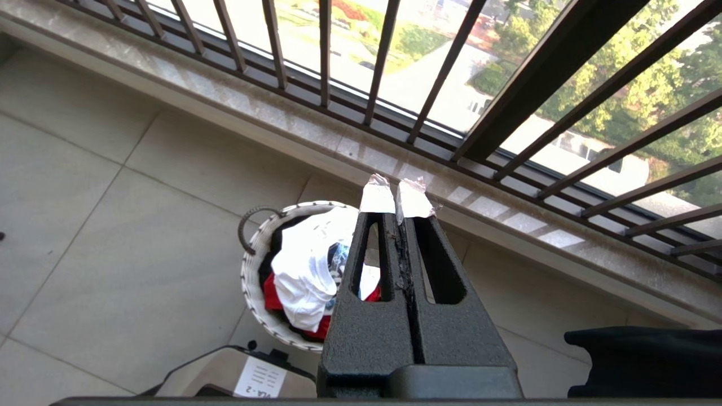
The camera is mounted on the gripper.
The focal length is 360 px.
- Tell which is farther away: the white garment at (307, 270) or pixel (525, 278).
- Pixel (525, 278).
